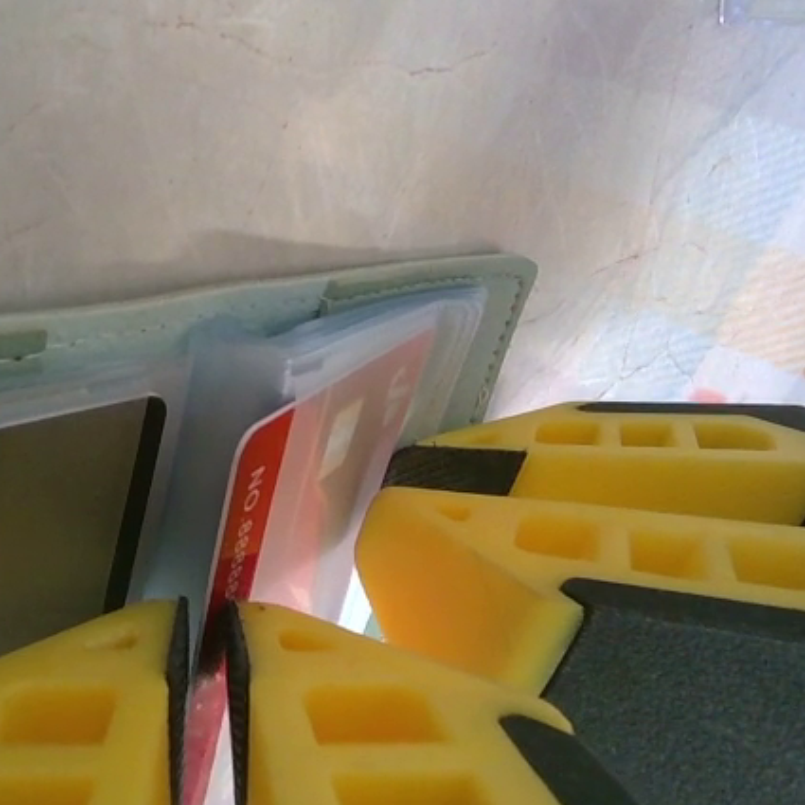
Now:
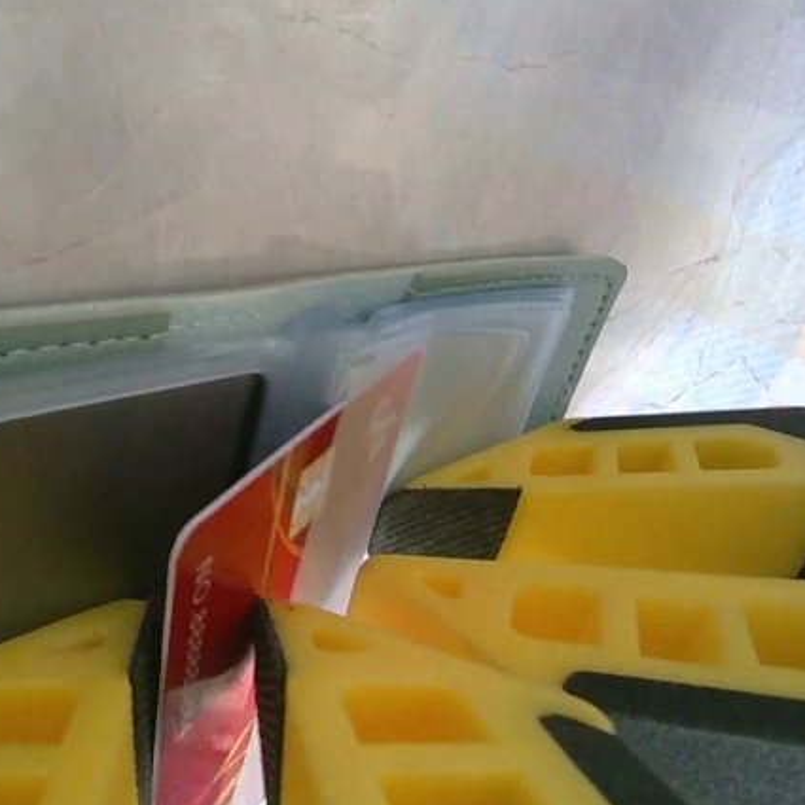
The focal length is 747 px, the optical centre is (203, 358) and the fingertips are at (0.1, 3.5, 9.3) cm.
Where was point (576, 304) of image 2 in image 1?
[490, 303]
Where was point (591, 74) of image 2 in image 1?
[501, 76]
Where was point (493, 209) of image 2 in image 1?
[403, 214]
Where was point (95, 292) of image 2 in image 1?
out of view
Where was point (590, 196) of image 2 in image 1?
[505, 198]
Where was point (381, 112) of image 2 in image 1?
[274, 122]
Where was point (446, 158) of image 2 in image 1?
[348, 166]
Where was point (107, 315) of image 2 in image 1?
out of view
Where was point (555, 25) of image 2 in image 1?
[460, 26]
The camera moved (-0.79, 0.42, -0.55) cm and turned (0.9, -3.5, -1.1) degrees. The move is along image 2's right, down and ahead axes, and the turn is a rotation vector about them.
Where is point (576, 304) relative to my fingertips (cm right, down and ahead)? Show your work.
Match in image 1: (490, 303)
Lens distortion: small
With the camera's turn undone = (490, 303) rotated by (-0.9, 3.5, 1.1) degrees = (544, 320)
Disparity in x = 544 - 576 = -32 px
Pixels from centre = 544 - 203 = 341 px
Depth = (focal length * move right - pixels from centre * move ahead) / disparity = (747 * (-0.79) - 341 * (-0.55)) / (-32) = (-590.13 - (-187.55)) / (-32) = -402.58 / (-32) = 12.6 cm
Right of the camera = (x - centre x) * depth / focal length = (576 - 203) * 12.6 / 747 = 6.3 cm
Down from the camera = (y - centre y) * depth / focal length = (304 - 358) * 12.6 / 747 = -0.9 cm
Offset = (right, down, depth) - fingertips = (6.3, -0.9, 12.6) - (0.1, 3.5, 9.3) = (6.2, -4.4, 3.3) cm
If I closed now, would that point be between the fingertips? no
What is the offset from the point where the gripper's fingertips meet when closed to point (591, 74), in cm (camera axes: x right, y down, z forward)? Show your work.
Match in image 1: (501, 76)
Lens distortion: too large to triangulate
Depth by eye: about 11.1 cm
Right of the camera: about 5.9 cm
Down from the camera: about -4.3 cm
Offset = (right, down, depth) - fingertips = (5.9, -4.3, 11.1) - (0.1, 3.5, 9.3) = (5.8, -7.8, 1.8) cm
If I closed now, would that point be between the fingertips? no
